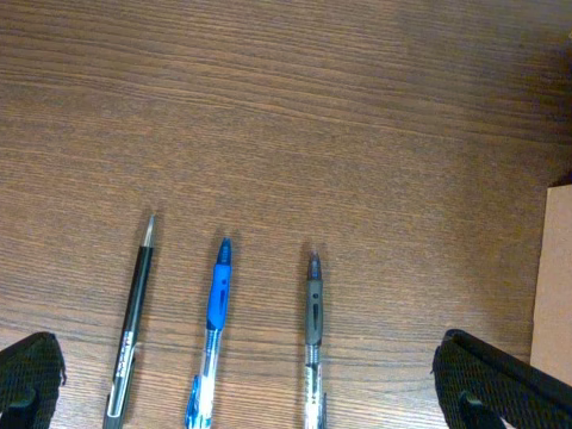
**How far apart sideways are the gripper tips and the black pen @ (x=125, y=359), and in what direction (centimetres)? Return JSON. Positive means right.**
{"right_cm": -8.0}

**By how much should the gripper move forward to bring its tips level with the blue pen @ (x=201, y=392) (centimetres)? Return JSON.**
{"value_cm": 9.8}

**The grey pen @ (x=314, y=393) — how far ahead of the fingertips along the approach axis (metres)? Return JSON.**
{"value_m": 0.099}

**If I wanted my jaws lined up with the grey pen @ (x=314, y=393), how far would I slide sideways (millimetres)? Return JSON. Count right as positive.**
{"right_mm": 38}

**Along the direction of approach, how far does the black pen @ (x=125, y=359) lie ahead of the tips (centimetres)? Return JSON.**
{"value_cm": 10.6}

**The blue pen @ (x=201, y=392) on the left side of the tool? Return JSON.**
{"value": true}

